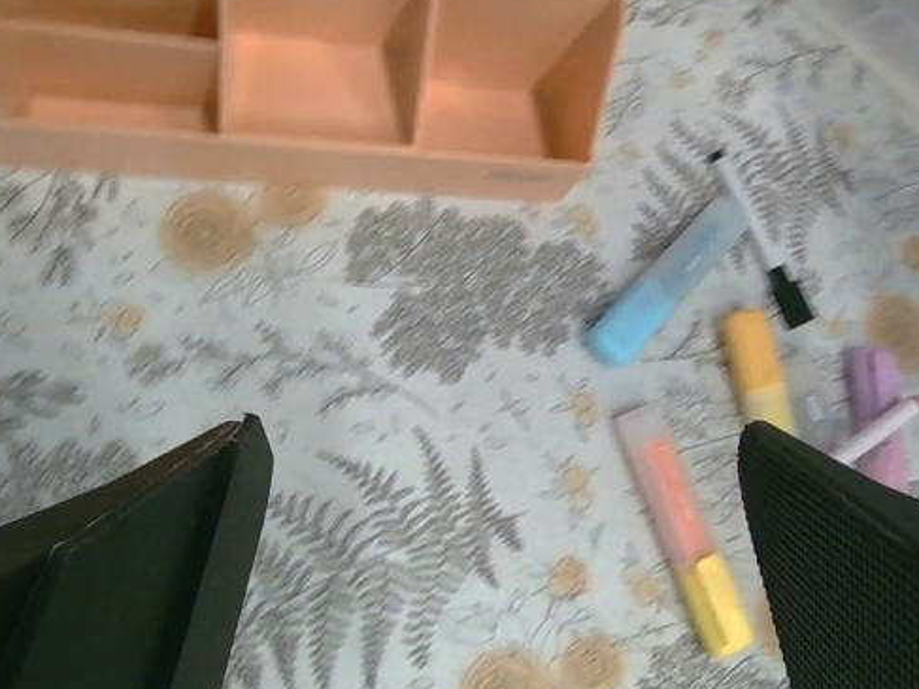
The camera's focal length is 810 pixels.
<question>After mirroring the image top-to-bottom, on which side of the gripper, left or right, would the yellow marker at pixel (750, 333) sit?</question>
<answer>Right</answer>
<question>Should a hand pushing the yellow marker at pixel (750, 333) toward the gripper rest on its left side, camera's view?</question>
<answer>No</answer>
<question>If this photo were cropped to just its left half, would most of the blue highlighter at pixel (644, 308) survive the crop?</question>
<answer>No</answer>
